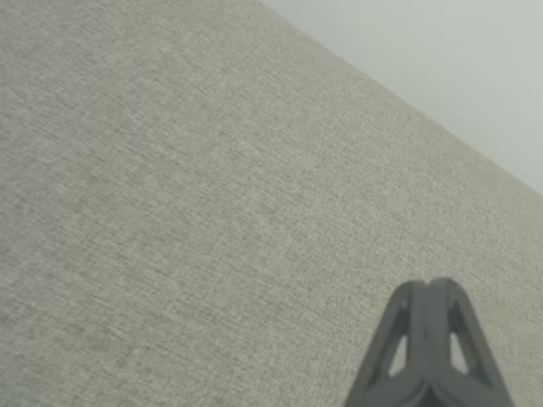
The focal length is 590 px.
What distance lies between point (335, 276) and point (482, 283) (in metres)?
0.096

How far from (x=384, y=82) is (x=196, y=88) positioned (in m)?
0.354

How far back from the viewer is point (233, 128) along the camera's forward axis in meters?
0.309

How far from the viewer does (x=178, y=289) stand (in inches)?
8.86

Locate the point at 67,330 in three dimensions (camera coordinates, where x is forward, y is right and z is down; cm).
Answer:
(20.0, -6.0, 3.9)

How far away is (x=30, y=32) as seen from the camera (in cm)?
29.6

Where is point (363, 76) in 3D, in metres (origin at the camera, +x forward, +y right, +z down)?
(0.459, 0.070, -0.098)

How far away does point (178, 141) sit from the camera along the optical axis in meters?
0.284

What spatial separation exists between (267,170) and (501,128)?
1.331ft

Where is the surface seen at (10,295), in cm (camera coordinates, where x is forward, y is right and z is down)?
(20.2, -7.5, 2.8)

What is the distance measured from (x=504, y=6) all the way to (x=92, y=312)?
1.632 feet

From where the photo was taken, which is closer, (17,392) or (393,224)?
(17,392)

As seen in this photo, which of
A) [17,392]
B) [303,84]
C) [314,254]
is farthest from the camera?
[303,84]

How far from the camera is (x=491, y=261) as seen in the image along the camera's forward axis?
12.79 inches

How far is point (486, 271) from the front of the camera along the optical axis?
0.316 m

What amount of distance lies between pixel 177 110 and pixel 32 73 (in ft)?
0.186

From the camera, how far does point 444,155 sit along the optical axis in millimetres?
408

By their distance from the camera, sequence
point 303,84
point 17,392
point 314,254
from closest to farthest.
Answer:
point 17,392 < point 314,254 < point 303,84

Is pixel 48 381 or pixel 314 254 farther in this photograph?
pixel 314 254

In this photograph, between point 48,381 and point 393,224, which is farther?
point 393,224

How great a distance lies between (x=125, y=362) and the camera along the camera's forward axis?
0.199 m

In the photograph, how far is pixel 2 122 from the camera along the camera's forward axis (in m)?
0.251

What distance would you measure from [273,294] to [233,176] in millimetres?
66
